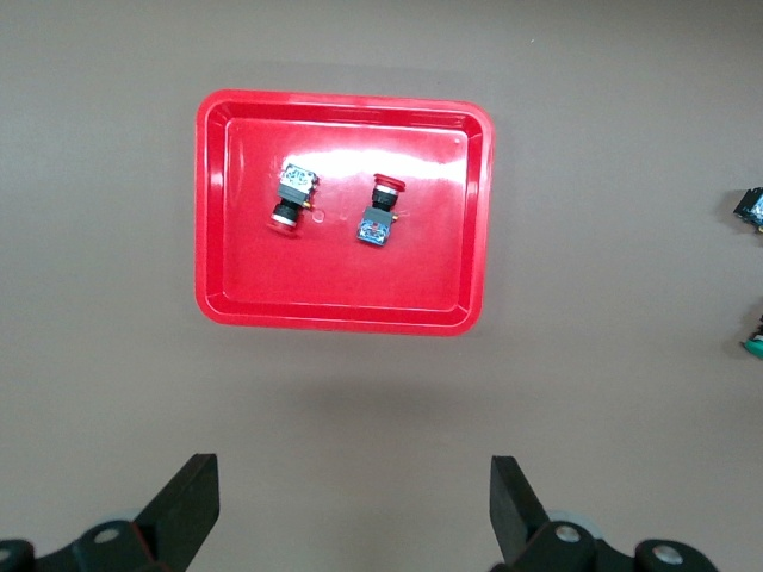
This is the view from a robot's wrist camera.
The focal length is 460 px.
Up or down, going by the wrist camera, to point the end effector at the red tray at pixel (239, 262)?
up
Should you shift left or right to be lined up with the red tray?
left
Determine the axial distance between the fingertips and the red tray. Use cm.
39.6
